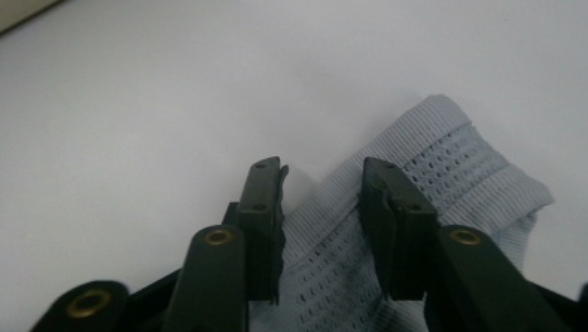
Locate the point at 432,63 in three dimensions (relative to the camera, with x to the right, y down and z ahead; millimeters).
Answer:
(57, -42, 132)

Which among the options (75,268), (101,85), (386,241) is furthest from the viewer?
(101,85)

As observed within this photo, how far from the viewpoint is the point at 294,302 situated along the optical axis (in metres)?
0.085

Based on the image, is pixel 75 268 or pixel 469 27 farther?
pixel 469 27

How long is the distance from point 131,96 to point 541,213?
0.154m

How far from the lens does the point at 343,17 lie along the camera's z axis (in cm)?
13.9

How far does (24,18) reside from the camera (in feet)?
0.423

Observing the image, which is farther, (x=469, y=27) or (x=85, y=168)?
(x=469, y=27)

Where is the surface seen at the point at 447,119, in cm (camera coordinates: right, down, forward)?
(4.5, -1.4, 9.5)

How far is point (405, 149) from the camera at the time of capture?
0.314ft

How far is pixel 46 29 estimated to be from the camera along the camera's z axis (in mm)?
132

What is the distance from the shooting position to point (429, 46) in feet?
0.441

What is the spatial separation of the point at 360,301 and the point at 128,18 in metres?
0.140

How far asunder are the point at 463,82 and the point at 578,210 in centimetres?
6.0

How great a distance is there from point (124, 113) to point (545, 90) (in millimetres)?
165

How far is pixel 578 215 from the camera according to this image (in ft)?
0.366

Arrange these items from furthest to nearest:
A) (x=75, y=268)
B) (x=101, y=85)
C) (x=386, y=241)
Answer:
(x=101, y=85) → (x=75, y=268) → (x=386, y=241)

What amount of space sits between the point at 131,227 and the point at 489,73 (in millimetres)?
147

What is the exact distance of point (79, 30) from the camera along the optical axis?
0.132m

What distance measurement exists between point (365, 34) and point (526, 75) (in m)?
0.068

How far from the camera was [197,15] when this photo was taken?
0.448 ft

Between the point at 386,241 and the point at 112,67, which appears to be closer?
the point at 386,241

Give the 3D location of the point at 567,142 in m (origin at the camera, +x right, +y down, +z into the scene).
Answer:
(0.103, -0.009, 0.121)
